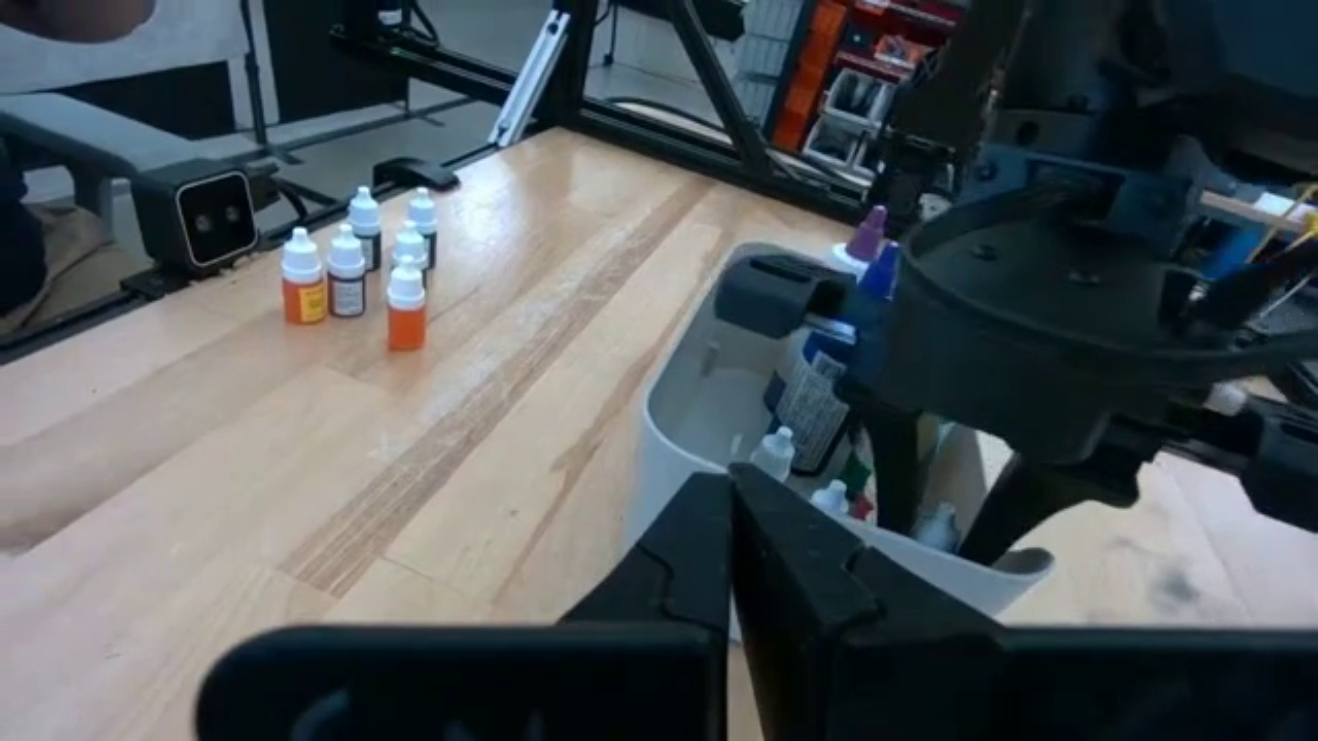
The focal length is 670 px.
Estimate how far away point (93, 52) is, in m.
1.708
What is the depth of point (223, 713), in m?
0.036
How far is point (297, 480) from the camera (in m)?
0.261
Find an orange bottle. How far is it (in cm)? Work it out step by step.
Pixel: (303, 270)
Edges: (298, 227), (306, 321)
Size in the image = √((306 − 298)² + (321 − 227)²) = 94 px
True size ≈ 4.7 cm
Depth = focal length × true size / size in the image = 670 × 4.7 / 94 = 33.5 cm
